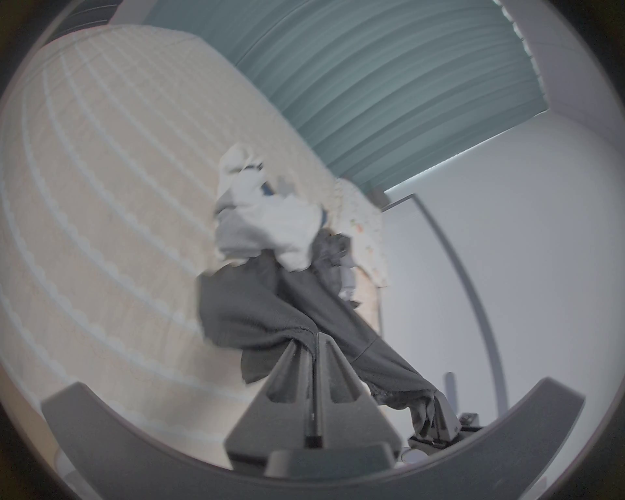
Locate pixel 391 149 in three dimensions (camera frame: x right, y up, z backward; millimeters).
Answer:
(692, 875, -1259)

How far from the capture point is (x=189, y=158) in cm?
29.6

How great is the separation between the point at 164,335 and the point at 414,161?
1843 millimetres

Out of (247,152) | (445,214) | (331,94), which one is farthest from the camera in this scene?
(331,94)

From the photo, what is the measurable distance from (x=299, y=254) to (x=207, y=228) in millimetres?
188

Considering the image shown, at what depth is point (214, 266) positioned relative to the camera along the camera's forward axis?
0.274 metres

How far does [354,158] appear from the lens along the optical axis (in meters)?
1.381

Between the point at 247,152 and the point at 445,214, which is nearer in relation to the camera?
the point at 247,152

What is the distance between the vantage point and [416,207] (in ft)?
3.411

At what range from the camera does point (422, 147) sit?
1179mm

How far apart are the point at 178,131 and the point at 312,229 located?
0.414m

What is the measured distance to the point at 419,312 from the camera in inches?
24.31

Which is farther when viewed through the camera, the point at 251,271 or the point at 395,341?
the point at 395,341

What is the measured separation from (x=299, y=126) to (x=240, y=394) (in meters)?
1.624

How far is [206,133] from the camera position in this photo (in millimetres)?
358

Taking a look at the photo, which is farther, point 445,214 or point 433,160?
point 433,160

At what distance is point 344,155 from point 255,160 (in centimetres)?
125.6

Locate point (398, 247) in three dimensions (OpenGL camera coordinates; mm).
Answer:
(510, 12, -931)

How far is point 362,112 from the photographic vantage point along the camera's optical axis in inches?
42.48

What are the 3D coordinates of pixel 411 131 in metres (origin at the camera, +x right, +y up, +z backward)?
(0.832, 0.990, -1.104)

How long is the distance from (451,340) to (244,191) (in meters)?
0.802

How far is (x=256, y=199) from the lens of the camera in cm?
32.5

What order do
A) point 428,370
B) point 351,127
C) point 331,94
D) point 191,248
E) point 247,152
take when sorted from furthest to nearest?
point 351,127 > point 331,94 > point 428,370 > point 247,152 > point 191,248
